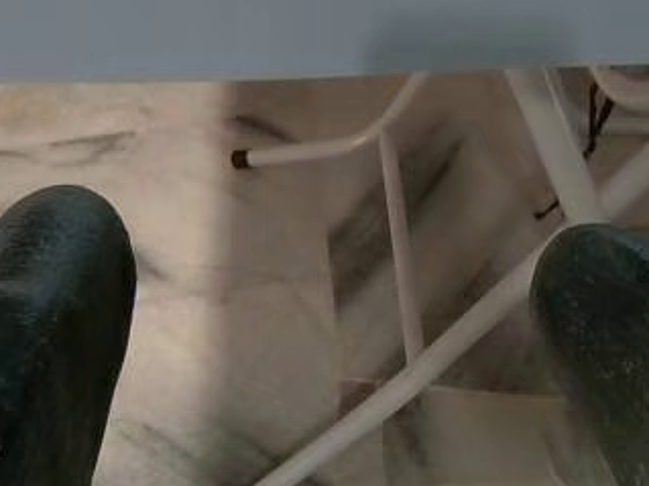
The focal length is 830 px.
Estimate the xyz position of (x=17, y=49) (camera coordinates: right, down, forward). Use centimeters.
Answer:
(-7.4, -4.6, 19.2)

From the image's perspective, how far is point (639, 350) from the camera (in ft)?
0.270

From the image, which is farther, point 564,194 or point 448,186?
point 448,186

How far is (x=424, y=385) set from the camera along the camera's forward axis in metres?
0.780

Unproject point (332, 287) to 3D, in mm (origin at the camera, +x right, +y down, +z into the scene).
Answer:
(5, 51, 945)

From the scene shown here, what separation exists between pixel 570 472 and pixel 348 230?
363 millimetres

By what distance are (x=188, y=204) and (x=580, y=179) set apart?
1.997ft

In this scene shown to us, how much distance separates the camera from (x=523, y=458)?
86.1 cm

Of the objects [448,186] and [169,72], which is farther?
[448,186]

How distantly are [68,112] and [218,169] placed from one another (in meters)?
0.261

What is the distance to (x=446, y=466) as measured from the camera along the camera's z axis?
85.3 centimetres

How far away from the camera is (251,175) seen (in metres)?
1.063

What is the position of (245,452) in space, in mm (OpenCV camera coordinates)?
(-85, 216, 850)

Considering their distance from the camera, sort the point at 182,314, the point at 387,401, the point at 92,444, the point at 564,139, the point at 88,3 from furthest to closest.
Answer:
1. the point at 182,314
2. the point at 387,401
3. the point at 564,139
4. the point at 88,3
5. the point at 92,444

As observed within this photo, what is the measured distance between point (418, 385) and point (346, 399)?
12.1 cm

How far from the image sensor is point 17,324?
0.227 ft

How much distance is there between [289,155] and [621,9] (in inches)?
34.97

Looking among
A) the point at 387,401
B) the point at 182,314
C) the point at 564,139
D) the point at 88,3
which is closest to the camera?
the point at 88,3

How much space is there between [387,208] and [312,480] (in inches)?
13.68

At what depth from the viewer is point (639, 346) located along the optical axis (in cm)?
8.2

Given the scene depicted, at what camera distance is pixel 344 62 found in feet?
0.646

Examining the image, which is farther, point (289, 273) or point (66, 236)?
point (289, 273)

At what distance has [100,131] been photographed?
1.133 meters
